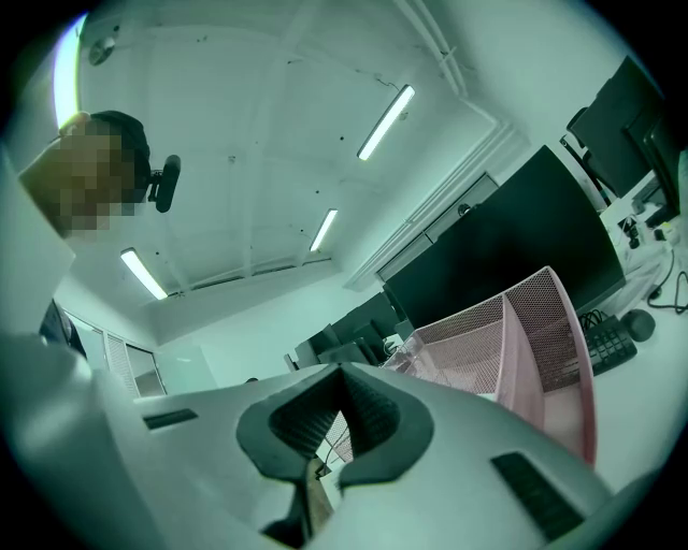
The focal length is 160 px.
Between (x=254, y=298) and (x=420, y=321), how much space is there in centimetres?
360.3

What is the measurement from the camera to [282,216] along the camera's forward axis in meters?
2.785

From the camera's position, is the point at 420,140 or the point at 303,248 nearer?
the point at 420,140

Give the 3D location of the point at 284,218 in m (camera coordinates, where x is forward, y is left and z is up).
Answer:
(2.862, 1.142, 1.088)

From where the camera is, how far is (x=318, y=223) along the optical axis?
347.1cm

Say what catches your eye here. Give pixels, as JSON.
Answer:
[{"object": "keyboard", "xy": [607, 342]}]

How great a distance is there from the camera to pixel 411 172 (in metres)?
2.595

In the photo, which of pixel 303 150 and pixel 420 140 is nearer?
pixel 303 150

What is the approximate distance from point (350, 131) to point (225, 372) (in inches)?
176.86

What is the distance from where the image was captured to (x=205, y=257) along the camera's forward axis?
244.7cm

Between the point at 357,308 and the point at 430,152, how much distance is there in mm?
2962

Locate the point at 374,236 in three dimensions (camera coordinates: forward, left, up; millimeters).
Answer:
(3575, -670, 890)

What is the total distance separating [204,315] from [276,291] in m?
1.611

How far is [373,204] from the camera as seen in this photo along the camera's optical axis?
3343 mm

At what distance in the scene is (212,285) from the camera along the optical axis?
2.958 meters

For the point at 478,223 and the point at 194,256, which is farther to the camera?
the point at 194,256

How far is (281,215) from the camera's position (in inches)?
108.21

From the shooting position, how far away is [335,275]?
4504mm
